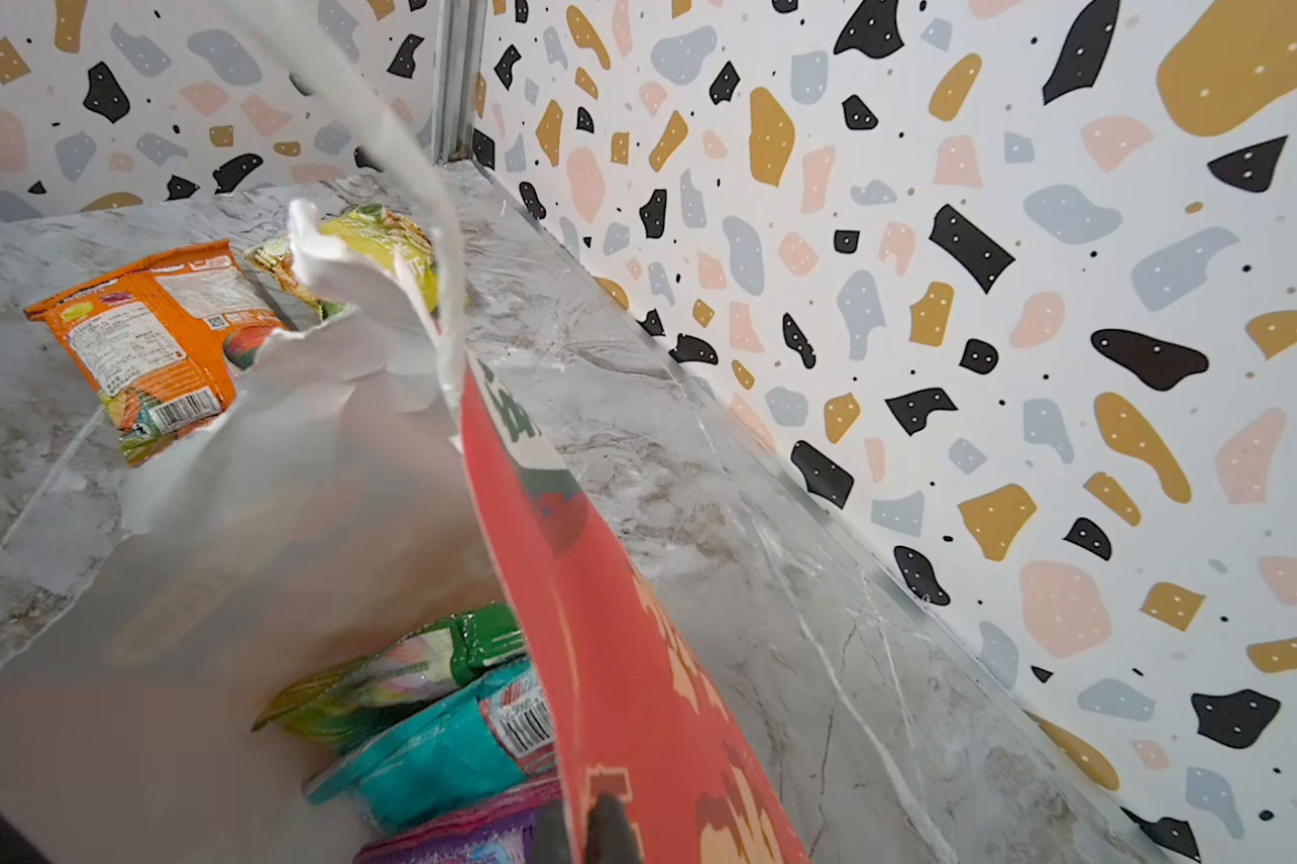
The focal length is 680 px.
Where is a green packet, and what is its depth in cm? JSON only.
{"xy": [344, 710], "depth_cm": 24.9}
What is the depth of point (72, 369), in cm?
44.3
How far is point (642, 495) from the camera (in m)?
0.491
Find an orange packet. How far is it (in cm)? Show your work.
Pixel: (169, 322)
Edges: (92, 382), (244, 276)
Apparent span = sqrt((244 - 92)**2 + (382 - 276)**2) = 185 px
Actual span ~ 12.0 cm
Distance = focal length * actual span / apparent span = 680 * 12.0 / 185 = 44.1 cm
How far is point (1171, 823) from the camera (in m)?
0.424
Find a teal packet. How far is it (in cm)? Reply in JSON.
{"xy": [478, 743], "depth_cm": 21.5}
